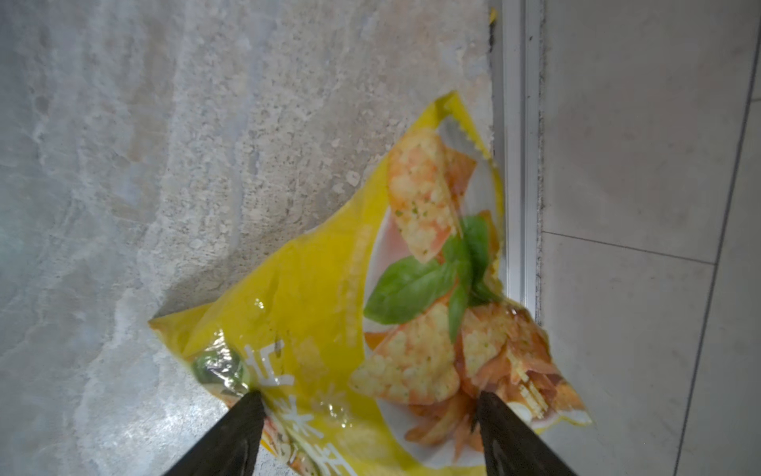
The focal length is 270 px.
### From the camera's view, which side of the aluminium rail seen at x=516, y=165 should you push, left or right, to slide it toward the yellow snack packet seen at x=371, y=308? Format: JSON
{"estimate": "right"}

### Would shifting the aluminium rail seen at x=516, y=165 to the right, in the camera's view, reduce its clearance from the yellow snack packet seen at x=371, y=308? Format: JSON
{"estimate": "no"}

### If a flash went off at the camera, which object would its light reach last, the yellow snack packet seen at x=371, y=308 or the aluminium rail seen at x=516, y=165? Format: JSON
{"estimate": "the aluminium rail"}

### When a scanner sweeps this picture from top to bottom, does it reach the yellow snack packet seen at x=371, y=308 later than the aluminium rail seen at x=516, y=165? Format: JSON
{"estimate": "yes"}

